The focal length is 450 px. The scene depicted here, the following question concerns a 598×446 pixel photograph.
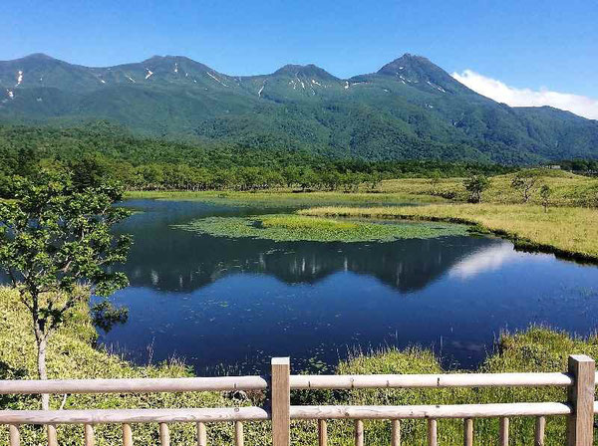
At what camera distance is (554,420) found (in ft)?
41.8

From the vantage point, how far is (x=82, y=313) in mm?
26281

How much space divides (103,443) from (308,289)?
24.8 m

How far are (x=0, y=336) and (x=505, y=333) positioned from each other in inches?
962

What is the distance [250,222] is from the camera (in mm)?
71000

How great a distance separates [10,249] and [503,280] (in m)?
35.9

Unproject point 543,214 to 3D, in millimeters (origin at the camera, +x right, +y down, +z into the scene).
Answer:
(38619, -1337, 71625)

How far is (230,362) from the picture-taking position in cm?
2133

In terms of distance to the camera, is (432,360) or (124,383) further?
(432,360)

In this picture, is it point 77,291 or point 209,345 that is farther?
point 77,291

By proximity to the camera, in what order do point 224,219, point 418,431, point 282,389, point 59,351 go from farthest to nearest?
1. point 224,219
2. point 59,351
3. point 418,431
4. point 282,389

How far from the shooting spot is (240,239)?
55.4m

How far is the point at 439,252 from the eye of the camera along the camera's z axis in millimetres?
49219

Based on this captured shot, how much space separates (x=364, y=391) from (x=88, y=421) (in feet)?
36.2

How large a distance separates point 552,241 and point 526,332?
3100cm

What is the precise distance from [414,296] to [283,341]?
13.7 m

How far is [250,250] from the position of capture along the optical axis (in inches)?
1924

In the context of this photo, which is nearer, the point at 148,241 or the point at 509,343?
the point at 509,343

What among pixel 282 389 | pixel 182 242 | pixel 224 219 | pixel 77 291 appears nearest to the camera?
pixel 282 389

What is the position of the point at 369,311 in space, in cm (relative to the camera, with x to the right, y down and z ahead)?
(464, 582, 2995)

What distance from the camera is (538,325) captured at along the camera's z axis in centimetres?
2667

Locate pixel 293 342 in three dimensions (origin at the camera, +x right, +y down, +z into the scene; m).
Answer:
(-0.29, 6.31, 23.86)

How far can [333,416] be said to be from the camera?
562cm
